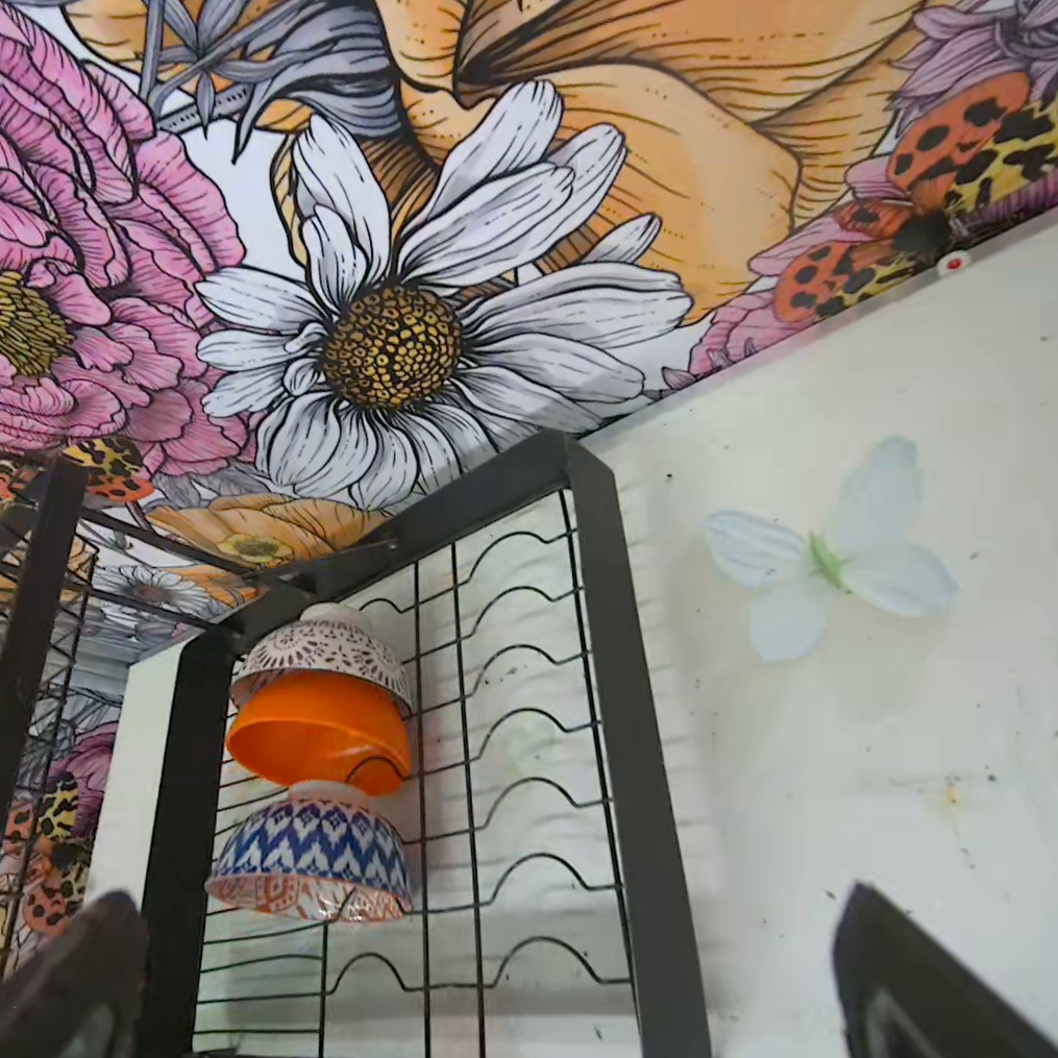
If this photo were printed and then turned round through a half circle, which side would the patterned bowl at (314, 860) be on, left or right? Right
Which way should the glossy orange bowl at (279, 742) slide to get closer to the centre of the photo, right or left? Right
